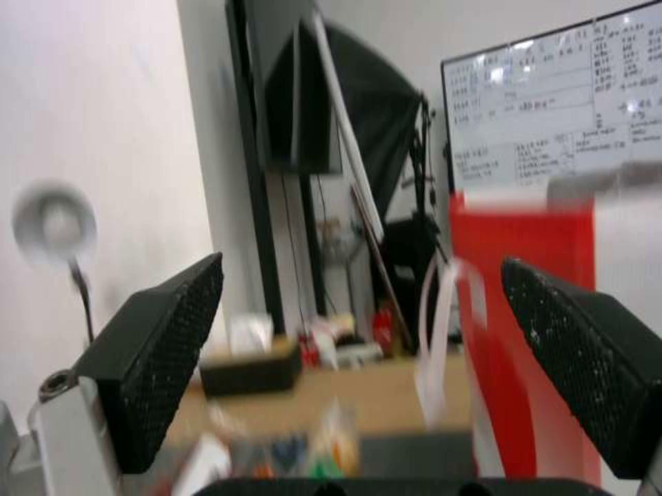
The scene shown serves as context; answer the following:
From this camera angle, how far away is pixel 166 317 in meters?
0.09

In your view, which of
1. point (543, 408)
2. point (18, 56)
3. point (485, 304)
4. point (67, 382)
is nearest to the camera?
point (67, 382)

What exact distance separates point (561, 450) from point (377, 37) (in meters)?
2.66

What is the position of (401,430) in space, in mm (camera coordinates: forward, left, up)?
(572, -120, -236)

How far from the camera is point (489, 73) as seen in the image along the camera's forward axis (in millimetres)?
2242

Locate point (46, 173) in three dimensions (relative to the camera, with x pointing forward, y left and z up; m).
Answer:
(0.964, 0.827, 0.160)

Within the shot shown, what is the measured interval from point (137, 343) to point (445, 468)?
49.7 cm

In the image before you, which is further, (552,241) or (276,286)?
(276,286)

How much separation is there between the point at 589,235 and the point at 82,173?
115.1 cm

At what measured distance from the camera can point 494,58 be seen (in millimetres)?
2230

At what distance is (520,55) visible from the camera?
2197mm

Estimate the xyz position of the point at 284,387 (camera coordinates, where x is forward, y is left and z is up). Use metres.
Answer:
(0.770, 0.108, -0.242)

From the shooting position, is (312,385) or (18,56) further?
(18,56)

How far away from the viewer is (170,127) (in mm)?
878

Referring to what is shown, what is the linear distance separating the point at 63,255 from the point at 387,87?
3.733 feet

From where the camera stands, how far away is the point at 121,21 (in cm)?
87.6

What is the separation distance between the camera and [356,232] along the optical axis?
268.5cm

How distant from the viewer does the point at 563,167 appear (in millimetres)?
2201

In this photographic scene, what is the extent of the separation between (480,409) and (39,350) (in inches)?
50.47

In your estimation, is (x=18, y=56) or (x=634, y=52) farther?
(x=634, y=52)

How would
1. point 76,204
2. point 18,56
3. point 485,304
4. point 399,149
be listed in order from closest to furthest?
point 485,304 → point 76,204 → point 18,56 → point 399,149

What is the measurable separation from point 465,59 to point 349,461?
7.605 feet

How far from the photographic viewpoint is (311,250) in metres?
1.50
